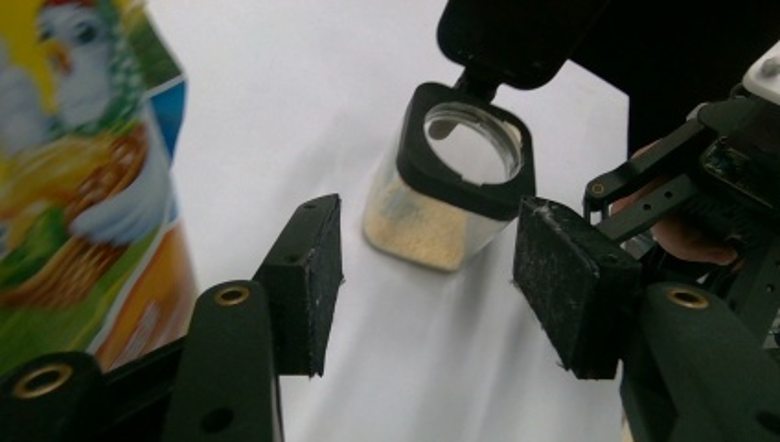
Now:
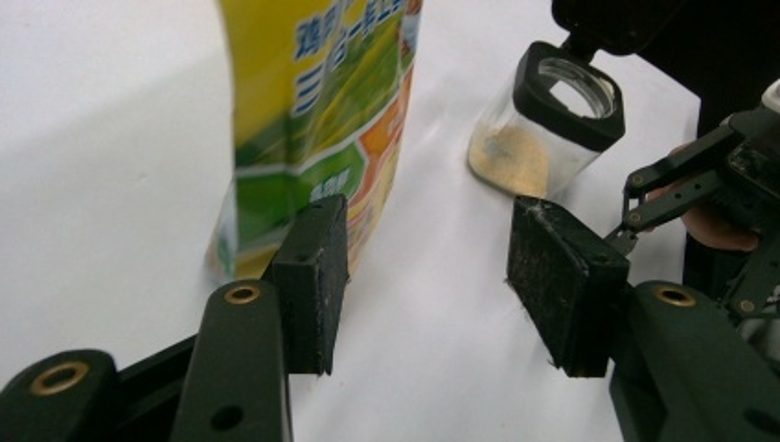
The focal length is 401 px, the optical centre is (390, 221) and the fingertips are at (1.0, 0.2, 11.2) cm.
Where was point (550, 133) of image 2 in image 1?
[448, 206]
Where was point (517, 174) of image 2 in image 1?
[421, 245]
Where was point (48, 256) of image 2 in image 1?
out of view
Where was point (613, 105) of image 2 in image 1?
[521, 158]
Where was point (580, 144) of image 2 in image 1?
[483, 215]
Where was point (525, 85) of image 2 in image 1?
[407, 155]
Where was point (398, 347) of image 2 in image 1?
out of view
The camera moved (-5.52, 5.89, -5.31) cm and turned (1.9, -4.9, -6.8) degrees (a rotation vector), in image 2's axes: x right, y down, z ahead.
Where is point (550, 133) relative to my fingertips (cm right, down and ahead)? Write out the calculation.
Match in image 1: (448, 206)
Lens distortion: small
Corrected for the turn = (448, 206) rotated by (-1.9, 4.9, 6.8) degrees = (484, 228)
Shift in y = 228 - 133 = 95 px
Pixels from centre = 228 - 221 = 7 px
Depth = (focal length · move down - pixels from centre · move ahead) / shift = (401 · 5.89 - 7 · (-5.31)) / 95 = (2361.89 - (-37.17)) / 95 = 2399.06 / 95 = 25.3 cm
Right of the camera = (x - centre x) · depth / focal length = (550 - 390) · 25.3 / 401 = 10.1 cm
Down from the camera = (y - centre y) · depth / focal length = (133 - 221) · 25.3 / 401 = -5.6 cm
From the fingertips = (right, down, depth) - fingertips = (10.1, -5.6, 25.3) - (1.0, 0.2, 11.2) = (9.1, -5.8, 14.1) cm
If I closed now, would that point be between the fingertips? no
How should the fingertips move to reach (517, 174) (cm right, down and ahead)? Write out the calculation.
Match in image 1: (421, 245)
Lens distortion: small
Corrected for the turn = (421, 245) rotated by (-1.9, 4.9, 6.8) degrees = (452, 264)
Shift in y = 264 - 174 = 90 px
Pixels from centre = 264 - 221 = 43 px
Depth = (focal length · move down - pixels from centre · move ahead) / shift = (401 · 5.89 - 43 · (-5.31)) / 90 = (2361.89 - (-228.33)) / 90 = 2590.22 / 90 = 28.8 cm
Right of the camera = (x - centre x) · depth / focal length = (517 - 390) · 28.8 / 401 = 9.1 cm
Down from the camera = (y - centre y) · depth / focal length = (174 - 221) · 28.8 / 401 = -3.4 cm
From the fingertips = (right, down, depth) - fingertips = (9.1, -3.4, 28.8) - (1.0, 0.2, 11.2) = (8.1, -3.6, 17.6) cm
If I closed now, would that point be between the fingertips? no
